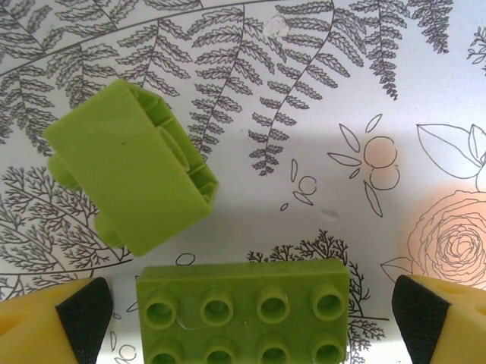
Estimate the left/right move needed to align the gripper with the tipped brick at pixel (129, 178). Report lengths in centimetres. -> 2.5 left
Gripper frame: the tipped brick at pixel (129, 178)'s up/down offset from the tool axis? Report lengths in centimetres. -> 4.7 up
The flat lime brick at pixel (243, 299) closer than 2 centimetres to the fingertips? -> Yep.
